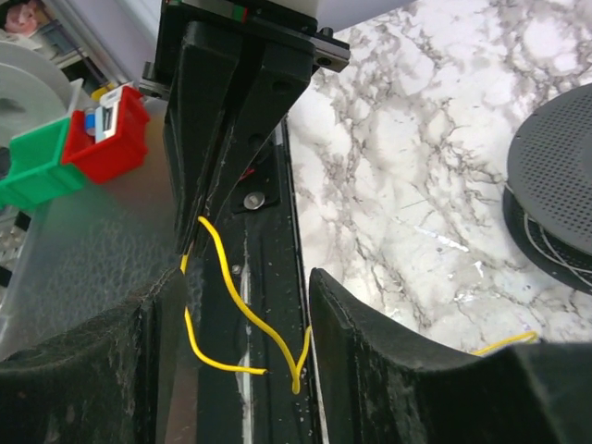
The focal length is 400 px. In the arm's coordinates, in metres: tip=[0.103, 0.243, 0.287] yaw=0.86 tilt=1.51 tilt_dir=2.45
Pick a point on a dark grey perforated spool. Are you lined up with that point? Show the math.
Dark grey perforated spool: pixel (588, 205)
Going straight down, the gripper lands at: (370, 413)
Offset right in the image ≈ 0.206 m
Offset up in the image ≈ 0.123 m
Image right, in the arm's axes = (cos(yaw), sin(yaw)) = (cos(0.86), sin(0.86)) = (0.652, 0.758)
Image up, in the arm's axes = (-sin(yaw), cos(yaw)) = (-0.758, 0.652)
Move = offset right * image right + offset up * image up = 0.206 * (0.652, 0.758) + 0.123 * (-0.758, 0.652) = (0.041, 0.236) m
New position = tip + move = (0.103, 0.243) + (0.041, 0.236) = (0.144, 0.479) m
Length of the move = sqrt(0.041^2 + 0.236^2) = 0.240 m
Lined up (within 0.02 m)? 0.240 >= 0.02, so no
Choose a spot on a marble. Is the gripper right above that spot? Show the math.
Marble: pixel (403, 124)
Going straight down, the gripper lands at: (370, 413)
Offset right in the image ≈ 0.101 m
Offset up in the image ≈ 0.340 m
Image right, in the arm's axes = (cos(yaw), sin(yaw)) = (cos(0.86), sin(0.86)) = (0.652, 0.758)
Image up, in the arm's axes = (-sin(yaw), cos(yaw)) = (-0.758, 0.652)
Move = offset right * image right + offset up * image up = 0.101 * (0.652, 0.758) + 0.340 * (-0.758, 0.652) = (-0.192, 0.298) m
New position = tip + move = (0.103, 0.243) + (-0.192, 0.298) = (-0.089, 0.541) m
Length of the move = sqrt((-0.192)^2 + 0.298^2) = 0.354 m
Lined up (within 0.02 m)? 0.354 >= 0.02, so no
